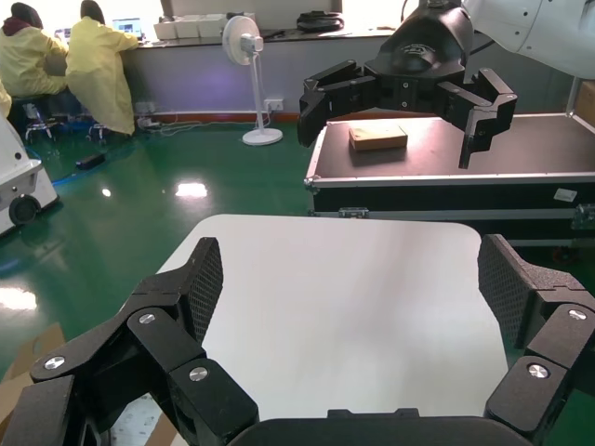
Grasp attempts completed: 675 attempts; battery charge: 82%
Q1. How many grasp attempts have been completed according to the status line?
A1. 675 attempts

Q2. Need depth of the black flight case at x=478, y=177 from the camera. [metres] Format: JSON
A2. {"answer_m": 1.50}

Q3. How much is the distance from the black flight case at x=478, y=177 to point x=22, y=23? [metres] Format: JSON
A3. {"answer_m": 3.98}

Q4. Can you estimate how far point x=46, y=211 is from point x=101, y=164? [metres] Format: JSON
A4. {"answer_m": 0.70}

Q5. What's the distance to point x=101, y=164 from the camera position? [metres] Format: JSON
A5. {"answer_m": 3.19}

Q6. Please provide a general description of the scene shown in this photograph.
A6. The photograph shows an indoor workspace with a glossy green floor, viewed from above a white surface with rounded corners and framed by black gripper fingers. Another black gripper on a white robot arm hangs over a large dark case with metal edges, on which a small brown block-like object rests. In the background, people in yellow garments sit at a counter near a white pedestal fan.

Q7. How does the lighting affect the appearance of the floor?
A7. Bright light produces distinct white reflections on the glossy floor.

